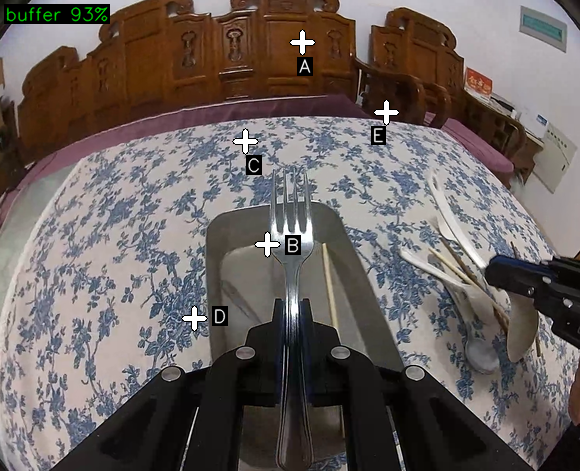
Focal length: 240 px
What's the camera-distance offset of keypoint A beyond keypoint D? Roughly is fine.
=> by 27 inches
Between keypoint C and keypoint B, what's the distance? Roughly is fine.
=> It's about 10 inches.
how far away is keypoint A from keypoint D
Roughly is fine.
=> Around 48 inches.
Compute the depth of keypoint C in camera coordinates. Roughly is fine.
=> Around 17 inches.
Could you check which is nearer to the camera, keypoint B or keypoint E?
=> Going with keypoint B.
